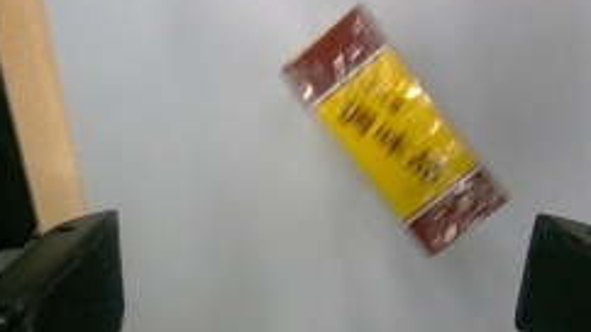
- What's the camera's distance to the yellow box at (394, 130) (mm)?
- 125 mm
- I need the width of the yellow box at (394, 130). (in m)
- 0.022 m
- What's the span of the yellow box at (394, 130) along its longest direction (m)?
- 0.057 m
